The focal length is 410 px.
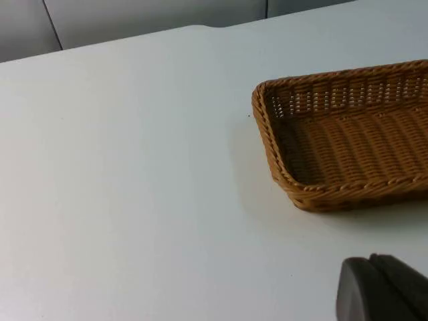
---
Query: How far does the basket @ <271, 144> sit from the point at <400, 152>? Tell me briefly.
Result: Approximately 16.6cm.
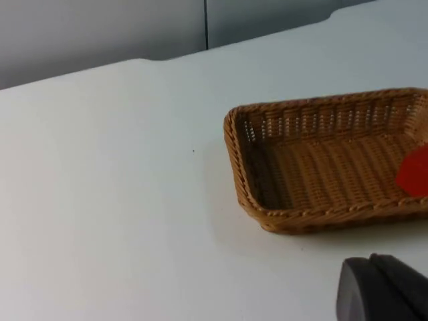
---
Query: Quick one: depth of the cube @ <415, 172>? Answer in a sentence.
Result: That's 48.8cm.
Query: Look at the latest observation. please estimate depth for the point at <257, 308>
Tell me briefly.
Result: About 41.4cm.
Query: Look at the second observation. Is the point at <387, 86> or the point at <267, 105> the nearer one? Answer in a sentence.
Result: Pretty sure it's the point at <267, 105>.
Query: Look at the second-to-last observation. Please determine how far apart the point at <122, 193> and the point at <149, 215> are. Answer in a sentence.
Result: They're about 5.0cm apart.
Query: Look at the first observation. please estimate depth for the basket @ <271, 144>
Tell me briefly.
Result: 47.3cm, roughly.
